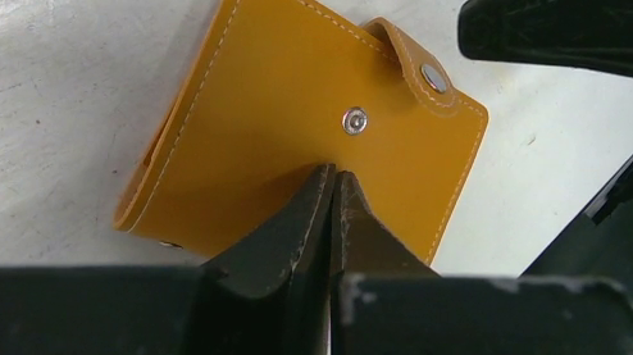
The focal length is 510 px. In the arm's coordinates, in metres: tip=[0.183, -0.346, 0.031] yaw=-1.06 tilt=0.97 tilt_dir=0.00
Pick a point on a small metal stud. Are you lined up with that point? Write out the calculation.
Small metal stud: at (355, 121)
Going straight down, the gripper lands at: (304, 172)
Offset right in the picture ~ 0.009 m
Offset up in the picture ~ 0.018 m
Picture right, in the arm's axes = (cos(yaw), sin(yaw)) = (cos(-1.06), sin(-1.06)) = (0.489, -0.872)
Picture up, in the arm's axes = (-sin(yaw), cos(yaw)) = (0.872, 0.489)
Move = offset right * picture right + offset up * picture up = 0.009 * (0.489, -0.872) + 0.018 * (0.872, 0.489) = (0.020, 0.001) m
Goal = tip + move = (0.183, -0.346) + (0.020, 0.001) = (0.203, -0.345) m
Distance to move = sqrt(0.020**2 + 0.001**2) = 0.02002 m
Lined up (within 0.02 m)? 0.02002 >= 0.02, so no
